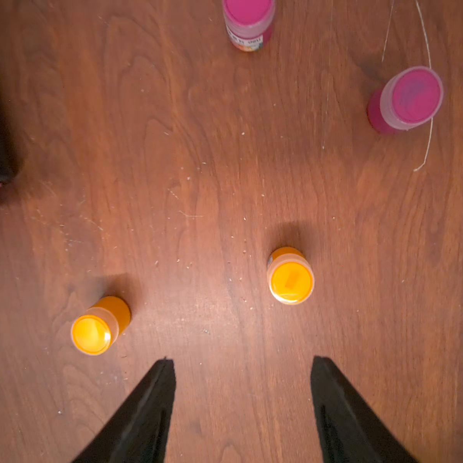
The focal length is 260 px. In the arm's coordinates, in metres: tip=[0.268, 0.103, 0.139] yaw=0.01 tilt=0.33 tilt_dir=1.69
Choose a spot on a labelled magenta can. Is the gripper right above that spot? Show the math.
Labelled magenta can: at (249, 21)
Where the gripper would land: (256, 270)
Gap right in the image ~ -0.006 m
Gap up in the image ~ 0.162 m
Image right, in the arm's axes = (cos(yaw), sin(yaw)) = (cos(0.01), sin(0.01)) = (1.000, 0.010)
Image up, in the arm's axes = (-sin(yaw), cos(yaw)) = (-0.010, 1.000)
Move = gap right * image right + gap up * image up = -0.006 * (1.000, 0.010) + 0.162 * (-0.010, 1.000) = (-0.008, 0.162) m
Target = tip + move = (0.268, 0.103) + (-0.008, 0.162) = (0.260, 0.265) m
Length of the move = sqrt((-0.008)**2 + 0.162**2) = 0.162 m
Lined up (within 0.02 m)? 0.162 >= 0.02, so no
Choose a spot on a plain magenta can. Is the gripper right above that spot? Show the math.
Plain magenta can: at (407, 98)
Where the gripper would land: (256, 270)
Gap right in the image ~ 0.095 m
Gap up in the image ~ 0.119 m
Image right, in the arm's axes = (cos(yaw), sin(yaw)) = (cos(0.01), sin(0.01)) = (1.000, 0.010)
Image up, in the arm's axes = (-sin(yaw), cos(yaw)) = (-0.010, 1.000)
Move = gap right * image right + gap up * image up = 0.095 * (1.000, 0.010) + 0.119 * (-0.010, 1.000) = (0.094, 0.120) m
Target = tip + move = (0.268, 0.103) + (0.094, 0.120) = (0.362, 0.223) m
Length of the move = sqrt(0.094**2 + 0.120**2) = 0.152 m
Lined up (within 0.02 m)? 0.152 >= 0.02, so no
